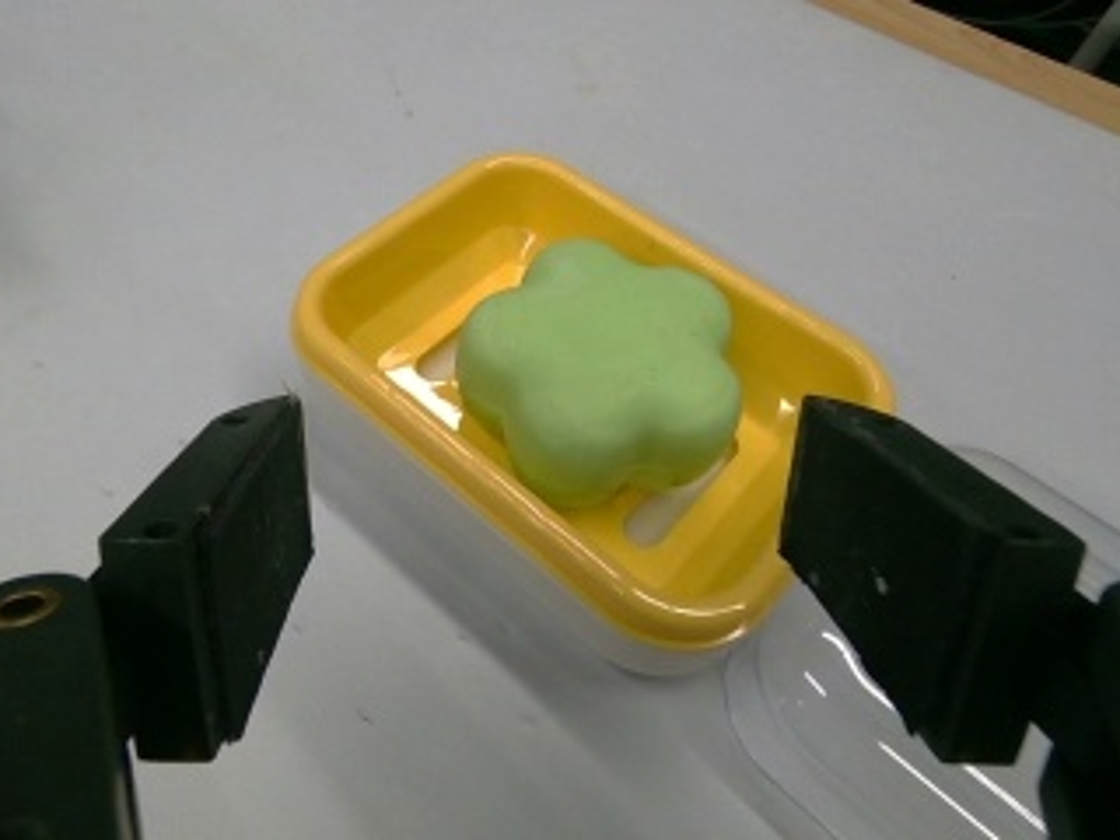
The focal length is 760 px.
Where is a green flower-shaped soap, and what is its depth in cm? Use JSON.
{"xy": [600, 379], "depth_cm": 16.0}
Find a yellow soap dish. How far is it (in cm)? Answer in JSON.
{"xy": [666, 561], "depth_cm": 17.6}
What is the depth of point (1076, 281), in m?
0.244
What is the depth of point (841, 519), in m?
0.086
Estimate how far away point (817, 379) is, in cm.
18.7
